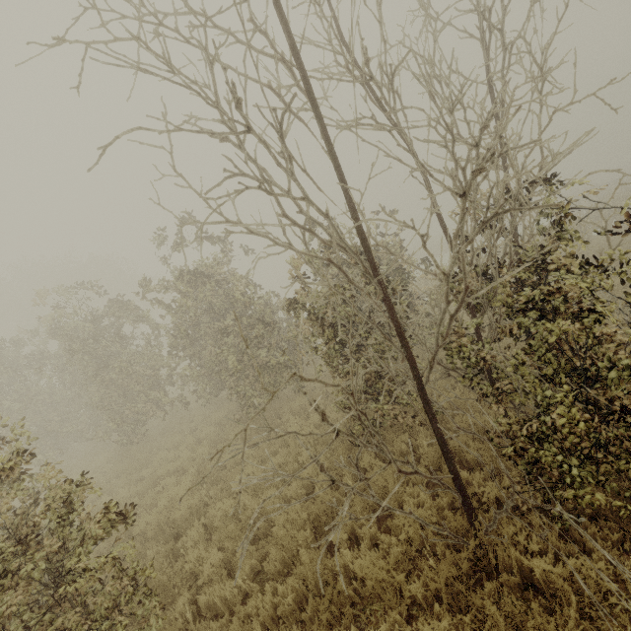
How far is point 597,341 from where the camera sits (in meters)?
3.50

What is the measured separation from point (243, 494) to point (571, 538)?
5.99 m

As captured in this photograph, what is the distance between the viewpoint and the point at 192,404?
15.2 metres

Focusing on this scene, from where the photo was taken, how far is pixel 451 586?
4.06m

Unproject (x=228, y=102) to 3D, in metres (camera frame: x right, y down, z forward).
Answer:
(-0.93, -2.26, 3.35)

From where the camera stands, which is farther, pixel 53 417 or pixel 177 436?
pixel 53 417

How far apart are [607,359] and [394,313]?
1937 millimetres

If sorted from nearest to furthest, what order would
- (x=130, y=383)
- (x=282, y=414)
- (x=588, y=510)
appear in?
(x=588, y=510)
(x=282, y=414)
(x=130, y=383)

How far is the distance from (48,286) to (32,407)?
24.9 m

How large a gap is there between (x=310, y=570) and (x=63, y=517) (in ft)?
10.7

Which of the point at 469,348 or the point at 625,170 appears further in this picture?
the point at 625,170

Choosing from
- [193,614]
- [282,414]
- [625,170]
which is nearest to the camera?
[193,614]

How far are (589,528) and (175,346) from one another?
437 inches

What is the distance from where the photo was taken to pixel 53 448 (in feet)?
46.4

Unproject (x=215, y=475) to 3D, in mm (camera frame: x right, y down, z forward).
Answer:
(-2619, 4193, 8258)

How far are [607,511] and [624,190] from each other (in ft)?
95.9

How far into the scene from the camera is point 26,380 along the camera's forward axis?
42.1ft

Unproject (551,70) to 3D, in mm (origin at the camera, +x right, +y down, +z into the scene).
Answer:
(2877, -2985, 3844)

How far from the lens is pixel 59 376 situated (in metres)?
14.1

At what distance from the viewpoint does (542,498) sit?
377cm

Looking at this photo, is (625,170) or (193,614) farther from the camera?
(625,170)

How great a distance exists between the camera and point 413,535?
450 cm
